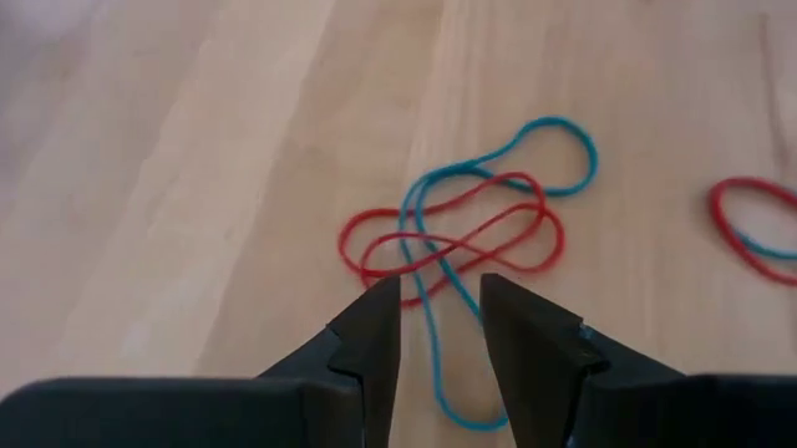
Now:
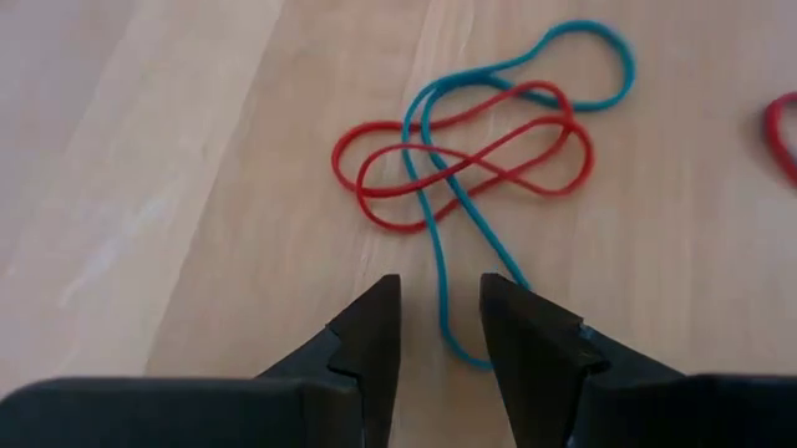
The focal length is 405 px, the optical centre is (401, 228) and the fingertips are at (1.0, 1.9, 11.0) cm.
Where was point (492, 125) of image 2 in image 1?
[477, 210]
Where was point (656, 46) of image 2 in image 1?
[616, 138]
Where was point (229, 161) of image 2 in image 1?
[250, 243]
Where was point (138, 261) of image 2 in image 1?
[168, 337]
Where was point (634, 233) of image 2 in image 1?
[602, 304]
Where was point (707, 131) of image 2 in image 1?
[663, 211]
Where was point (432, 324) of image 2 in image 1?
[428, 387]
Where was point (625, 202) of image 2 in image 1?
[594, 277]
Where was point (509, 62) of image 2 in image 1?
[492, 154]
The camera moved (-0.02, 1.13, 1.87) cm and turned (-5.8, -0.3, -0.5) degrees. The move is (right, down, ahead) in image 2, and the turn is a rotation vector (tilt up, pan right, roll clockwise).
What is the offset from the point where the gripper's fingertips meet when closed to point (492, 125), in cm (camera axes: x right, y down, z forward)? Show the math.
Same point in image 1: (477, 210)
Lens distortion: small
Corrected for the turn = (477, 210) rotated by (5.8, 0.3, 0.5) degrees = (480, 169)
Shift in y = 169 - 125 = 44 px
Pixels from centre = 169 - 228 = -59 px
Depth = (focal length * move down - pixels from centre * move ahead) / shift = (405 * 1.13 - (-59) * 1.87) / 44 = (457.65 - (-110.33)) / 44 = 567.98 / 44 = 12.9 cm
Right of the camera = (x - centre x) * depth / focal length = (492 - 401) * 12.9 / 405 = 2.9 cm
Down from the camera = (y - centre y) * depth / focal length = (125 - 228) * 12.9 / 405 = -3.3 cm
From the fingertips = (right, down, depth) - fingertips = (2.9, -3.3, 12.9) - (1.0, 1.9, 11.0) = (1.9, -5.2, 1.9) cm
Between the fingers? no
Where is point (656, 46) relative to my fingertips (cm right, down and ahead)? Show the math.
Same point in image 1: (616, 138)
Lens distortion: small
Corrected for the turn = (616, 138) rotated by (5.8, 0.3, 0.5) degrees = (626, 95)
Shift in y = 95 - 46 = 49 px
Pixels from centre = 95 - 228 = -133 px
Depth = (focal length * move down - pixels from centre * move ahead) / shift = (405 * 1.13 - (-133) * 1.87) / 49 = (457.65 - (-248.71)) / 49 = 706.36 / 49 = 14.4 cm
Right of the camera = (x - centre x) * depth / focal length = (656 - 401) * 14.4 / 405 = 9.1 cm
Down from the camera = (y - centre y) * depth / focal length = (46 - 228) * 14.4 / 405 = -6.5 cm
From the fingertips = (right, down, depth) - fingertips = (9.1, -6.5, 14.4) - (1.0, 1.9, 11.0) = (8.1, -8.4, 3.4) cm
Between the fingers? no
